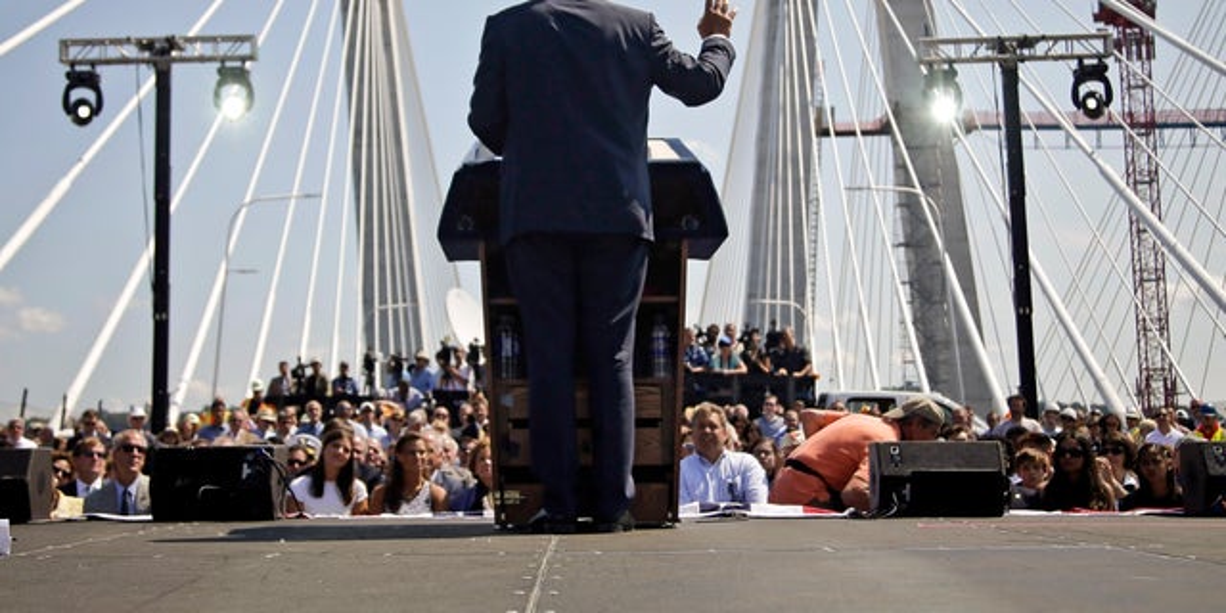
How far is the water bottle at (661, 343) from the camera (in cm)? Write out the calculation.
Edges: (659, 316), (661, 378)
Actual span ≈ 23.0 cm
Apparent span = sqrt((661 - 659)^2 + (378 - 316)^2) = 62 px
Focal length ≈ 1690 px
Depth = focal length * actual span / apparent span = 1690 * 23.0 / 62 = 626.9 cm
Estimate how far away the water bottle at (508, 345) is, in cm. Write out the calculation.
Edges: (506, 313), (512, 378)
Actual span ≈ 23.9 cm
Apparent span = sqrt((512 - 506)^2 + (378 - 313)^2) = 65 px
Depth = focal length * actual span / apparent span = 1690 * 23.9 / 65 = 621.4 cm
